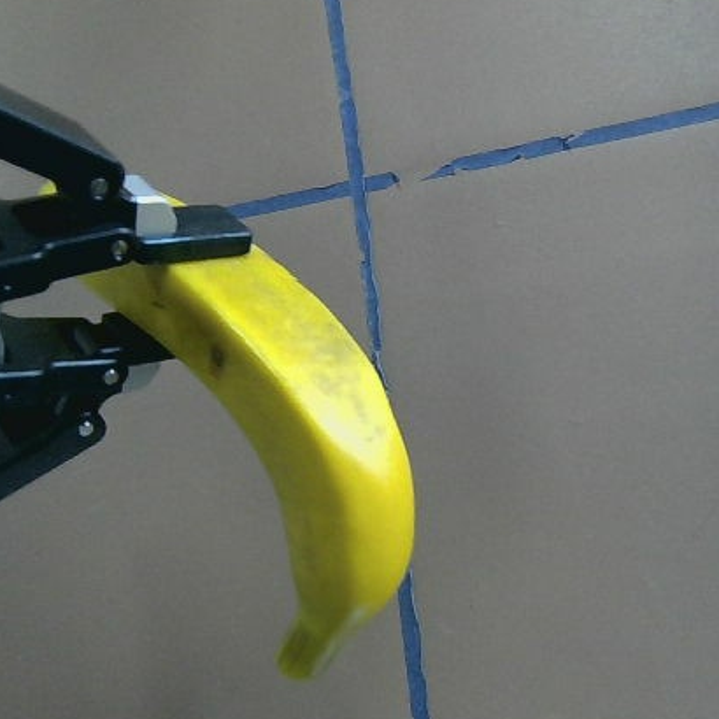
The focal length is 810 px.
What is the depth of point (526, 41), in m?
0.489
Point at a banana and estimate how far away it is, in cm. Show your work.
Location: (284, 367)
Endpoints: (197, 262), (375, 612)
Apparent size = √((375 − 197)² + (612 − 262)²) = 393 px
Physical size ≈ 9.5 cm
Distance = focal length × physical size ÷ apparent size = 810 × 9.5 ÷ 393 = 19.6 cm
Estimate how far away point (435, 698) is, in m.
0.434
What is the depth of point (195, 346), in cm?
19.2
